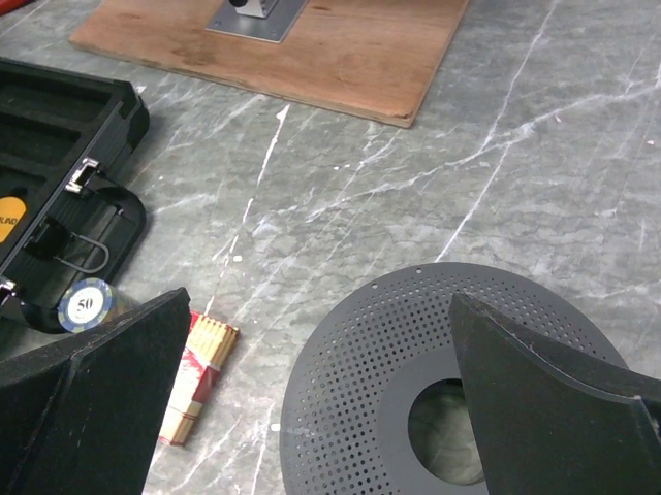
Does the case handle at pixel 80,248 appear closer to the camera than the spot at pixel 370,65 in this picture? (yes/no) Yes
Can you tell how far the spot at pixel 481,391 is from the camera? The spot at pixel 481,391 sits about 11.7cm away.
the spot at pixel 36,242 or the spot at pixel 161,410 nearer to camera The spot at pixel 161,410 is nearer the lens.
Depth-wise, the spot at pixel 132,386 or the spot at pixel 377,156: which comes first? The closer one is the spot at pixel 132,386.
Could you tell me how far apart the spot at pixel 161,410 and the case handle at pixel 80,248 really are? Looks like 31.1cm.
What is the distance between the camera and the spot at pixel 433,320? 27.1cm or so.
